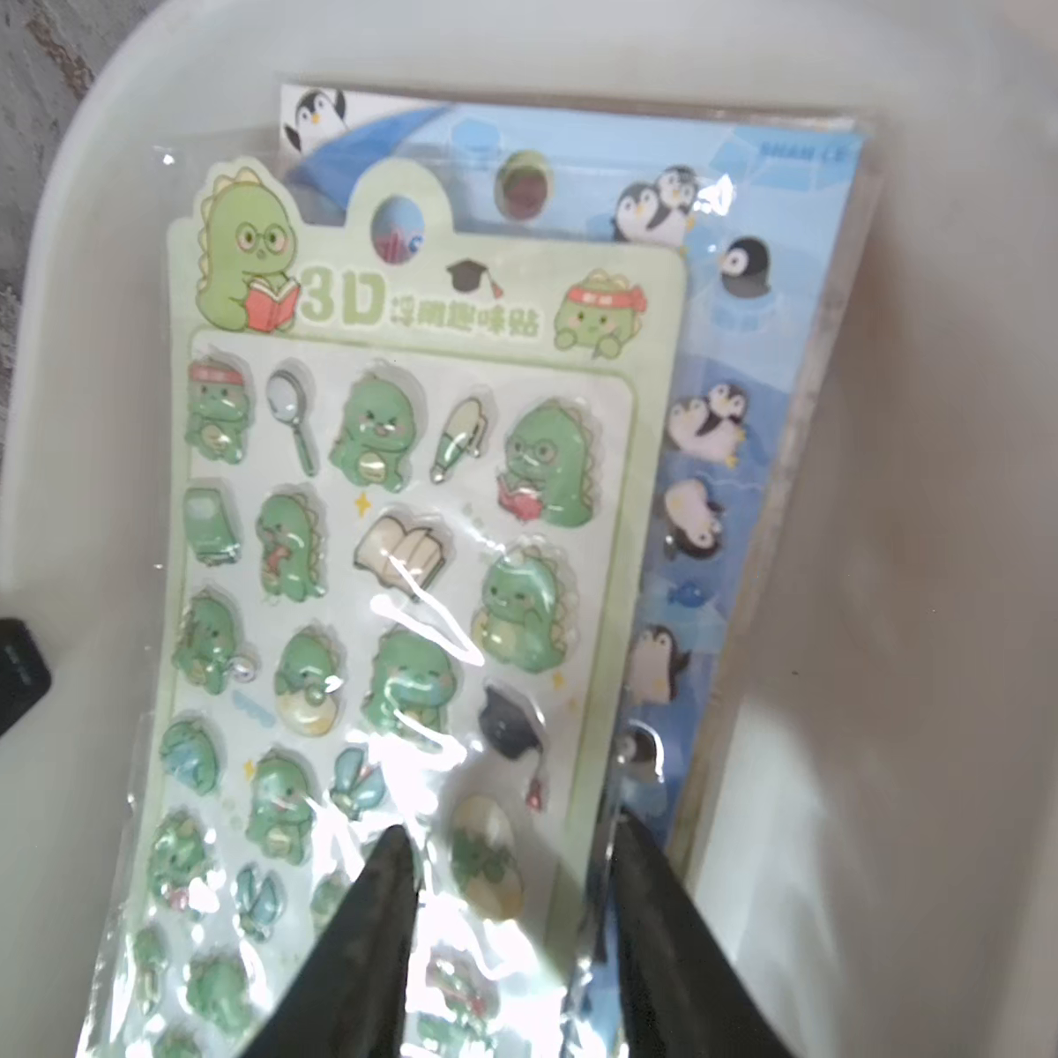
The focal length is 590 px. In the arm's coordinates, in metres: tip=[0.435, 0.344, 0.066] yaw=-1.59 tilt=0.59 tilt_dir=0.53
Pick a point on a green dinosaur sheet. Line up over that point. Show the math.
Green dinosaur sheet: pixel (402, 512)
Going straight down, the gripper lands at: (531, 858)
Error right in the picture ≈ -0.021 m
Error up in the picture ≈ 0.052 m
Picture right, in the arm's axes = (cos(yaw), sin(yaw)) = (cos(-1.59), sin(-1.59)) = (-0.019, -1.000)
Picture up, in the arm's axes = (-sin(yaw), cos(yaw)) = (1.000, -0.019)
Move = error right × picture right + error up × picture up = -0.021 × (-0.019, -1.000) + 0.052 × (1.000, -0.019) = (0.052, 0.020) m
Target = tip + move = (0.435, 0.344) + (0.052, 0.020) = (0.487, 0.364) m
Distance to move = √(0.052² + 0.020²) = 0.056 m
Lined up before moving (within 0.02 m)? 0.056 ≥ 0.02, so no
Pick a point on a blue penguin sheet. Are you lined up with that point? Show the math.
Blue penguin sheet: pixel (732, 385)
Going straight down, the gripper lands at: (531, 858)
Error right in the picture ≈ 0.031 m
Error up in the picture ≈ 0.069 m
Picture right, in the arm's axes = (cos(yaw), sin(yaw)) = (cos(-1.59), sin(-1.59)) = (-0.019, -1.000)
Picture up, in the arm's axes = (-sin(yaw), cos(yaw)) = (1.000, -0.019)
Move = error right × picture right + error up × picture up = 0.031 × (-0.019, -1.000) + 0.069 × (1.000, -0.019) = (0.068, -0.032) m
Target = tip + move = (0.435, 0.344) + (0.068, -0.032) = (0.503, 0.312) m
Distance to move = √(0.068² + (-0.032)²) = 0.075 m
Lined up (within 0.02 m)? 0.075 ≥ 0.02, so no
